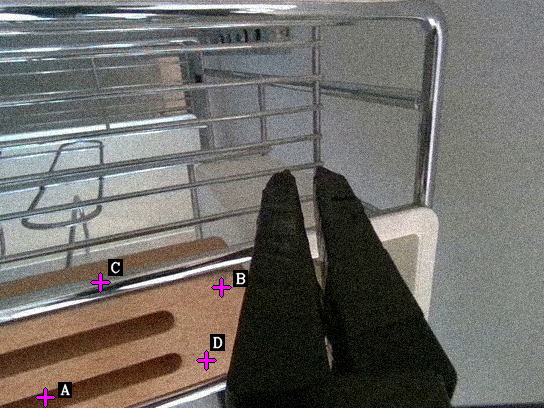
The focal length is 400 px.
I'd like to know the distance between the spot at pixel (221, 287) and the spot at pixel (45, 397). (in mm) 71 mm
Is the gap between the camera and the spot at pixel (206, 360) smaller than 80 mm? nope
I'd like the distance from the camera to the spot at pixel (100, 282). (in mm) 136 mm
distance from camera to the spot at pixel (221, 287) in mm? 148 mm
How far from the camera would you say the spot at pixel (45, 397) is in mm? 138 mm
